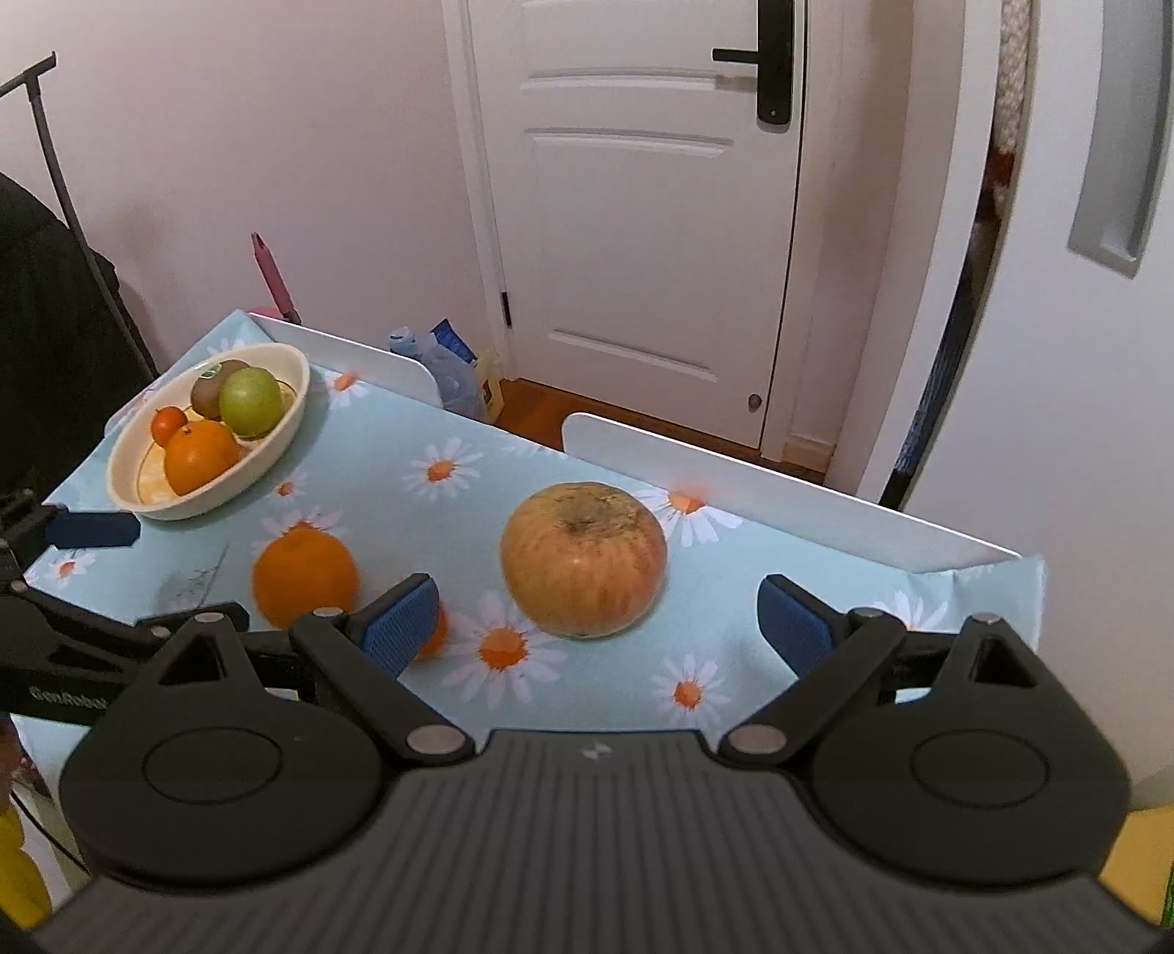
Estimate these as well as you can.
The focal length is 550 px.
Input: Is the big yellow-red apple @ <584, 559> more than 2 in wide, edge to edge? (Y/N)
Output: Y
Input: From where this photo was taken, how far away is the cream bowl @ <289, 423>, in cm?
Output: Approx. 33.9 cm
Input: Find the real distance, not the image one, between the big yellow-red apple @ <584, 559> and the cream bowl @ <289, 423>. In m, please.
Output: Approx. 0.250 m
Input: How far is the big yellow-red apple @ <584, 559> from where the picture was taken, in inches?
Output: Approx. 8.5 in
